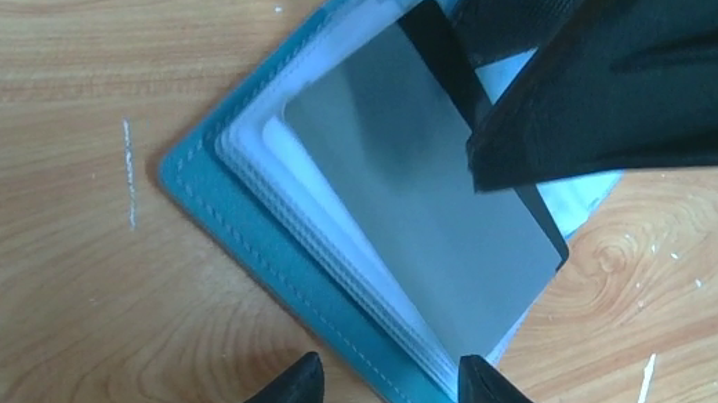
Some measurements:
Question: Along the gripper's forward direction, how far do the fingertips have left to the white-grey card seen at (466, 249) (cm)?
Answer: 2.9 cm.

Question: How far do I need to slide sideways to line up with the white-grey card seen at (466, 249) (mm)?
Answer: Right: 21 mm.

